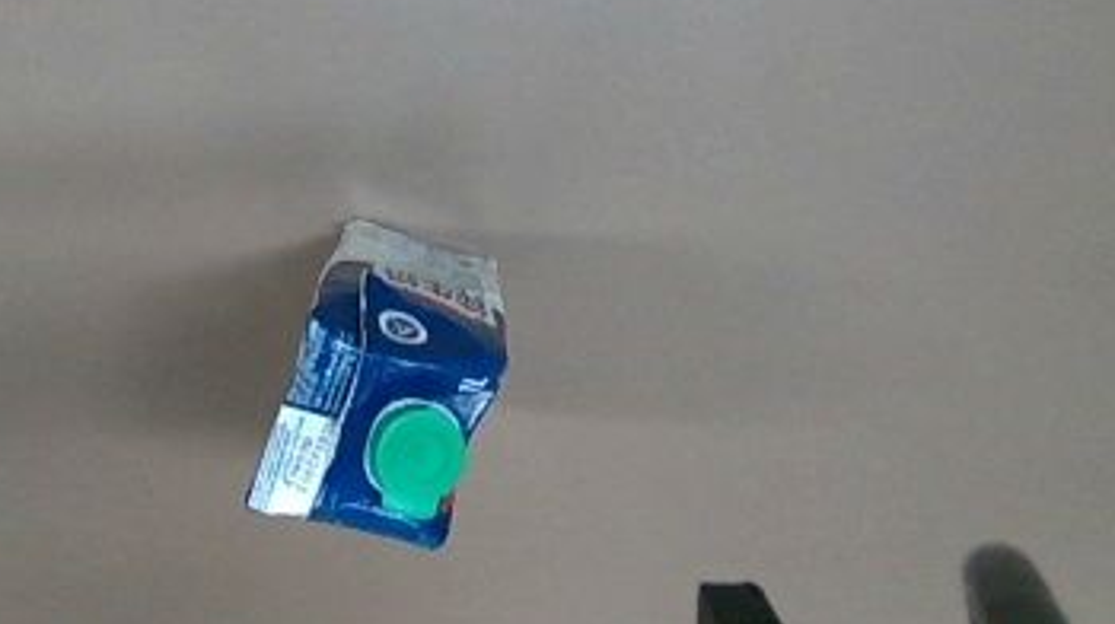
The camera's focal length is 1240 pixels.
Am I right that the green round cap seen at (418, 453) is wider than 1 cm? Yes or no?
Yes.
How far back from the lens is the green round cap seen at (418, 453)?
Approximately 39.8 cm.
